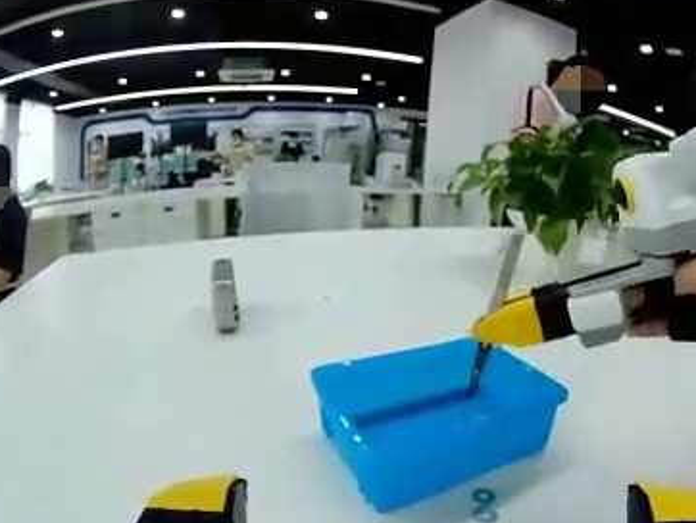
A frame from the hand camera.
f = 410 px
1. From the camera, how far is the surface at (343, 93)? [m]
4.891
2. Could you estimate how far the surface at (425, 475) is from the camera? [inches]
9.0
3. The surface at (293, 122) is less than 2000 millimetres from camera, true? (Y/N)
N.
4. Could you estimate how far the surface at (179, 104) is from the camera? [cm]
480.7
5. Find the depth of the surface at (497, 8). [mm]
2572
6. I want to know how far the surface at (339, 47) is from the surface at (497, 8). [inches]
87.1
